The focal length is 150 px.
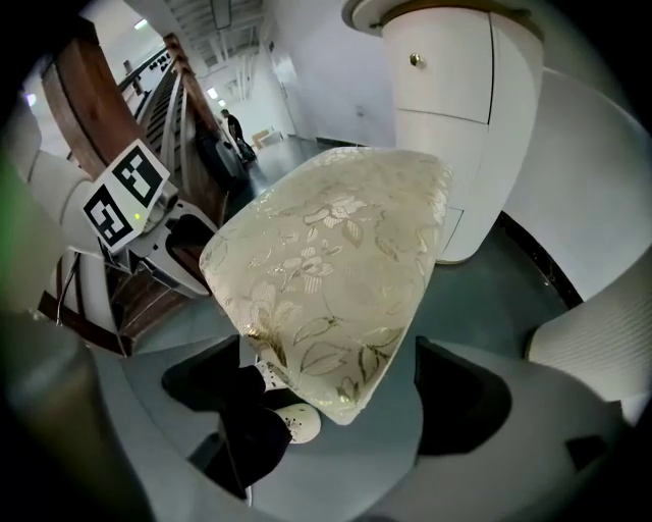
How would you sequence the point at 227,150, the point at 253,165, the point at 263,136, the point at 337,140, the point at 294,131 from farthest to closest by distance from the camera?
the point at 263,136 → the point at 294,131 → the point at 253,165 → the point at 337,140 → the point at 227,150

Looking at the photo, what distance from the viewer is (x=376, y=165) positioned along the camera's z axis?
16.5 centimetres

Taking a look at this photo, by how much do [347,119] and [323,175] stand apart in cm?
152.3

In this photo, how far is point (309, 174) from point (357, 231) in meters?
0.121

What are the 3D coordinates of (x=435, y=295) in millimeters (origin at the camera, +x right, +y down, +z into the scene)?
(377, 108, 454)

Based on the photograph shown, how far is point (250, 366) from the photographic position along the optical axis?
38.6 cm

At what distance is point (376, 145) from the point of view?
1025mm

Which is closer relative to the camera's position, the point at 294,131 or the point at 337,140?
the point at 337,140

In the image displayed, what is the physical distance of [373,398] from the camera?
1.098ft

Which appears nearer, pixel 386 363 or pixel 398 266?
pixel 386 363

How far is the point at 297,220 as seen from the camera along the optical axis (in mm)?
142

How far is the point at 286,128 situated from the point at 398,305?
417.4 cm

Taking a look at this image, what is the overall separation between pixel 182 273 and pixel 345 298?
184 millimetres

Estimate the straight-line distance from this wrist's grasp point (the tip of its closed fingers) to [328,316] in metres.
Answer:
0.022

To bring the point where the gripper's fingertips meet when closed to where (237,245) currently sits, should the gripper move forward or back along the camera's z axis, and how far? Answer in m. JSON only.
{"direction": "forward", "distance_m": 0.038}

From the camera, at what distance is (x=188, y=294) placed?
0.156m

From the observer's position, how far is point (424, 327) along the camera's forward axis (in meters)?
0.409

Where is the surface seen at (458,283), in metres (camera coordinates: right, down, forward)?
(0.479, 0.074, 0.446)

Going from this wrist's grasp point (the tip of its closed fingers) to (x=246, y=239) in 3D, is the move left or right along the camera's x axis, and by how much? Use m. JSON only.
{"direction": "left", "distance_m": 0.072}

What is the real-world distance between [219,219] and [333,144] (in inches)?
59.73

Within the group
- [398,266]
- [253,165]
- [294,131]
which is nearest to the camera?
[398,266]

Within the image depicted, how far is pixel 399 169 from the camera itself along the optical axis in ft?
0.502

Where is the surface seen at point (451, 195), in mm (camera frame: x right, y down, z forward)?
(315, -168, 300)

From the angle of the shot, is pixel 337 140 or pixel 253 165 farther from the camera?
pixel 253 165

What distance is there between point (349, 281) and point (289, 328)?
0.053 meters

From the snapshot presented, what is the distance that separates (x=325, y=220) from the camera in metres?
0.135

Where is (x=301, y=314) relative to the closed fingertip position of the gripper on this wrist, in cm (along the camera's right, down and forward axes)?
(-0.9, -1.8, -0.4)
